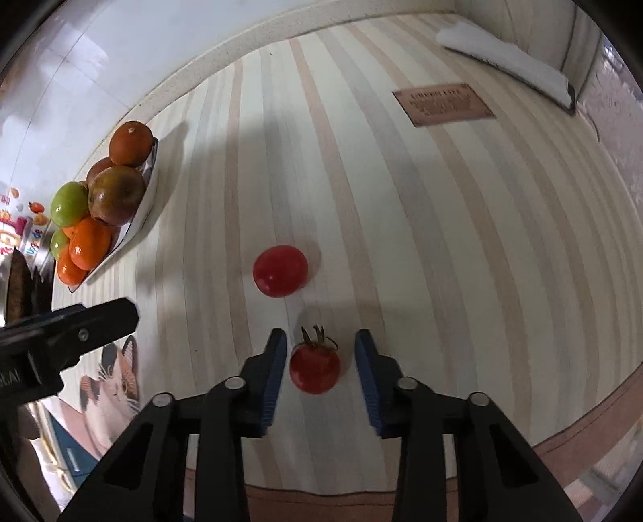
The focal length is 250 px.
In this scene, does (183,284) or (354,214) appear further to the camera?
(183,284)

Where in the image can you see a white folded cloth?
(506, 56)

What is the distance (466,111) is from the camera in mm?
138

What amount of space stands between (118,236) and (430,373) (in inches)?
12.95

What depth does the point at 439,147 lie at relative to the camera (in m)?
0.139

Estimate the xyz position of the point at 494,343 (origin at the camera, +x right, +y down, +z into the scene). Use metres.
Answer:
(0.097, 0.039, 0.108)

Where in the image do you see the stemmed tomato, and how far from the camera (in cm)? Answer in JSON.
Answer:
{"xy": [314, 367], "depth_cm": 11.4}

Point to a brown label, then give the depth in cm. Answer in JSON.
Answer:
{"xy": [442, 104], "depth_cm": 14.5}

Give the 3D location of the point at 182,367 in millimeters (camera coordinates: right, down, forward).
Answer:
(-107, 74, 163)

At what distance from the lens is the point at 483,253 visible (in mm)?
120

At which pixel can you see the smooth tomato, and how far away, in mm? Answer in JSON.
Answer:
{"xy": [280, 271], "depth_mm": 130}

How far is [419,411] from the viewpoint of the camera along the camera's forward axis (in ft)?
0.205

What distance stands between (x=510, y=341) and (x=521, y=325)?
0.011 m

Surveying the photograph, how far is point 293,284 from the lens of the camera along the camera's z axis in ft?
0.438

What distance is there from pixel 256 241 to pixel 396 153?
0.112m

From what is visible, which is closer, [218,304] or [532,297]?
[532,297]

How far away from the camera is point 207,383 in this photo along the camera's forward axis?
0.154 meters

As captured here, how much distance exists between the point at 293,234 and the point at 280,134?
0.306 ft

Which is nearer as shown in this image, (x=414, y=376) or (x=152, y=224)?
(x=414, y=376)

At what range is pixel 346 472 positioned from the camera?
115 millimetres

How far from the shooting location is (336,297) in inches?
5.51
